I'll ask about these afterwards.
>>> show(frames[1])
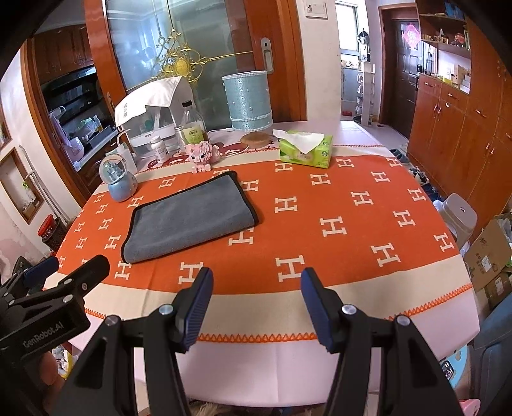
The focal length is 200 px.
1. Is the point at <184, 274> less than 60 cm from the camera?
Yes
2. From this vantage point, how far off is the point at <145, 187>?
55.3 cm
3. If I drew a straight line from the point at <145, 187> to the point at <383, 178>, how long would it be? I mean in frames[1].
70.2 cm
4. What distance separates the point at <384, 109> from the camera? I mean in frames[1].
227.4 cm
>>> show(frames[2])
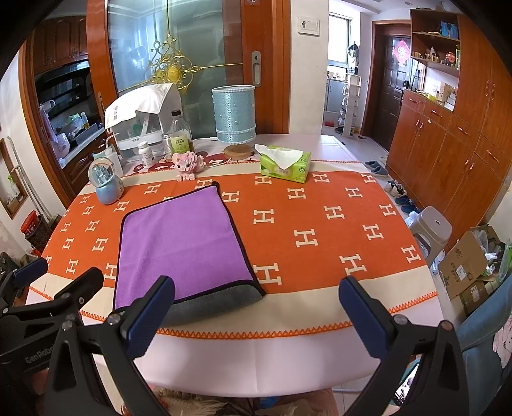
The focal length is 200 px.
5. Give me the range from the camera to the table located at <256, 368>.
23.3 cm
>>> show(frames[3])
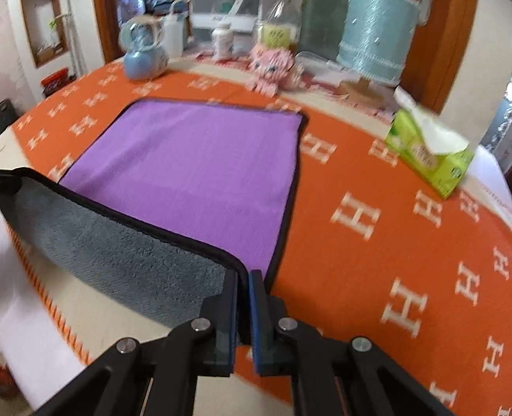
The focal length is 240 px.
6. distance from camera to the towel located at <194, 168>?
25.7 cm
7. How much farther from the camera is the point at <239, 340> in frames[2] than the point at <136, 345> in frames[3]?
20.3 cm
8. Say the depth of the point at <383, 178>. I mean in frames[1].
43.0 cm
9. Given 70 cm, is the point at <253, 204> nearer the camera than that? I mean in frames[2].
Yes
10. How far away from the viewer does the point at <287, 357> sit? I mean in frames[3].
6.7 cm
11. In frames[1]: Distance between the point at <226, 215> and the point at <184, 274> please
13.9 cm
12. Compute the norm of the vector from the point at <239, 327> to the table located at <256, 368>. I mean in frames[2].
7.5 cm
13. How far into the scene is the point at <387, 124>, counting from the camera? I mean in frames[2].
222.8 cm
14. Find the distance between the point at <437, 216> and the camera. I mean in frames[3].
25.0 cm
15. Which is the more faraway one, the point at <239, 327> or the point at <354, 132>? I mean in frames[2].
The point at <354, 132>
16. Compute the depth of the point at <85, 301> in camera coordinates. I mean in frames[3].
15.9 cm
